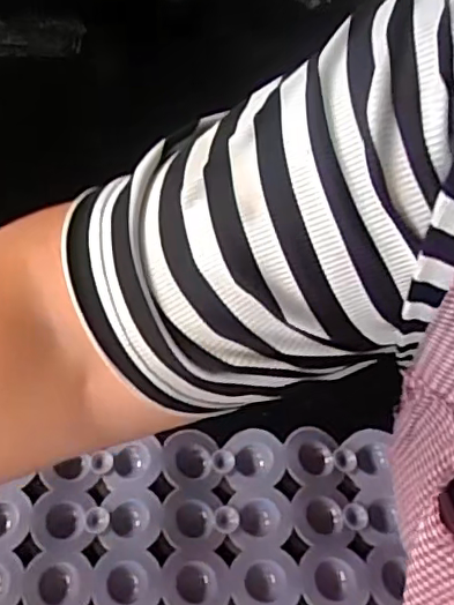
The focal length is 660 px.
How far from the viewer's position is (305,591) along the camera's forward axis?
14.88 inches

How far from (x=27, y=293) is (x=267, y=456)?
224 millimetres

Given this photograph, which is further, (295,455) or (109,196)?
(295,455)

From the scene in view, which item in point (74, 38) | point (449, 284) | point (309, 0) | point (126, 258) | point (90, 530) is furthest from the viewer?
point (309, 0)

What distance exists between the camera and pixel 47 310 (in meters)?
0.258

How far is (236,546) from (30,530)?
0.410ft

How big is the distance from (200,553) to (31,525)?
10.4 centimetres

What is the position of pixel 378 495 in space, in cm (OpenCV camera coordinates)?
(9.4, 12.2, 42.0)

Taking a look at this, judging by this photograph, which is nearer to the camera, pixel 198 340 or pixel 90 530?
pixel 198 340

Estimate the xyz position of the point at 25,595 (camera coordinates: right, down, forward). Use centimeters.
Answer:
(-11.6, 16.8, 36.9)

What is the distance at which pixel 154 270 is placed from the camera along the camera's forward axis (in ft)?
0.785

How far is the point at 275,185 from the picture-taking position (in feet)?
0.764

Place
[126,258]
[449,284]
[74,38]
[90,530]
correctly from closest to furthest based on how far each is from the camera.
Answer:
[449,284] < [126,258] < [90,530] < [74,38]

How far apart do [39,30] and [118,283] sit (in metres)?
0.716

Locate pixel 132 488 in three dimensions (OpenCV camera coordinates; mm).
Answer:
(-60, 118, 410)

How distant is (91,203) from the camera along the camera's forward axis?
26.1cm

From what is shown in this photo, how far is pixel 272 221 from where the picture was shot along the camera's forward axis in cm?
23.2

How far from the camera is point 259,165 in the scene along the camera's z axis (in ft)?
0.767

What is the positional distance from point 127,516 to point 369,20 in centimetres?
30.6

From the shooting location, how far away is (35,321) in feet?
0.853

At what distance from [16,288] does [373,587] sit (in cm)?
26.9

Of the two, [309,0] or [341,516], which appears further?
[309,0]

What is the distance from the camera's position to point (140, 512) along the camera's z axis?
401 millimetres
